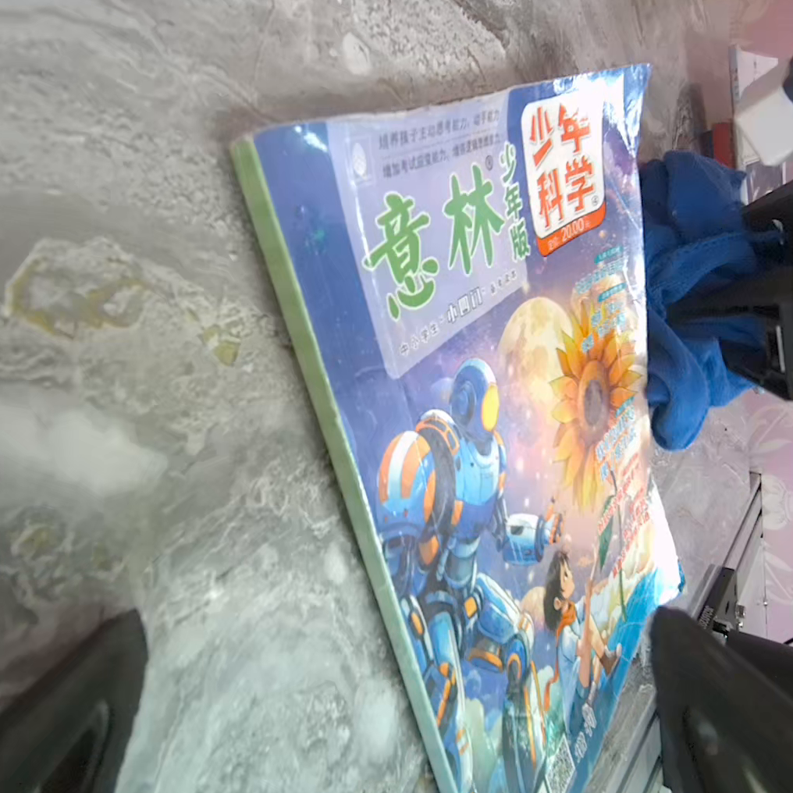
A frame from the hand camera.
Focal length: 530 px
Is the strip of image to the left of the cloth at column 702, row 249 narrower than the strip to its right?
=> No.
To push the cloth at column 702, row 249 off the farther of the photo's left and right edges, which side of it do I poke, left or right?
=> Right.
